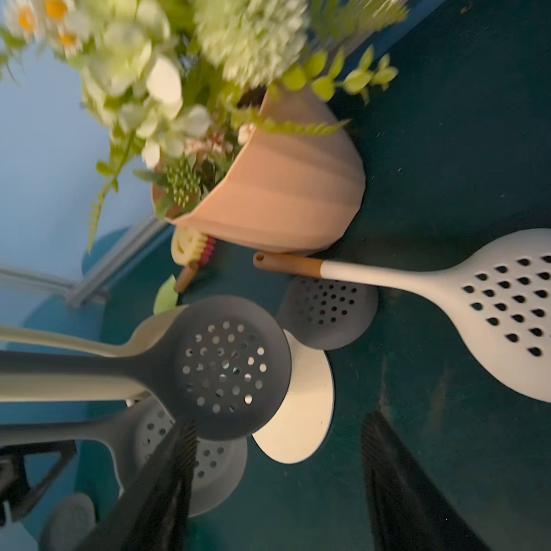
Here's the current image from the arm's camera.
Input: Going 30 cm along the direction the fingers point: short of the pink flower pot at pixel (284, 201) still?
(A) Yes
(B) No
Output: B
Input: How far should the end effector advance along its axis to be level with the wooden grip at pixel (269, 261)?
(A) 26.2 cm
(B) 40.7 cm
Output: A
Input: Vertical misalignment, gripper frame, to the pink flower pot at pixel (284, 201): how much and which way?
Output: Up by 0.4 cm
Input: How far should you strafe to line up with the wooden grip at pixel (269, 261)?
Output: Left by 0.6 cm
